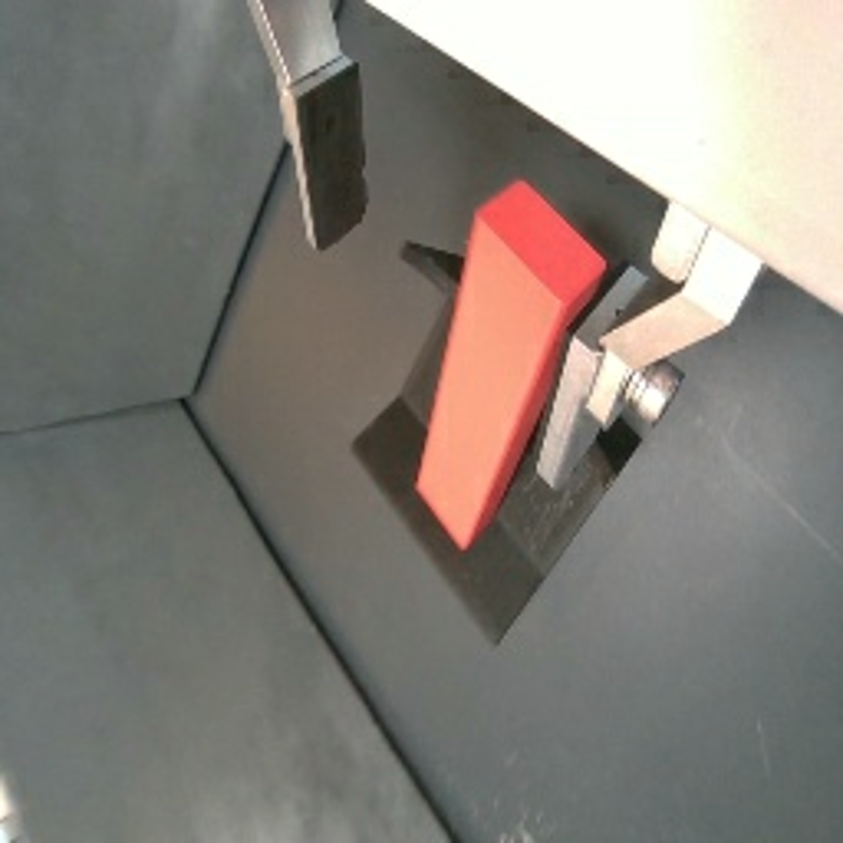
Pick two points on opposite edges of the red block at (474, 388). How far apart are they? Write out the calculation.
Real span ~ 14.9 cm
Opposite edges: (425, 499), (553, 213)
Apparent span = sqrt((553 - 425)**2 + (499 - 213)**2) = 313 px
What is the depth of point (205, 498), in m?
0.412
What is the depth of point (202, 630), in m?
0.375
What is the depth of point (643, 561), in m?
0.265
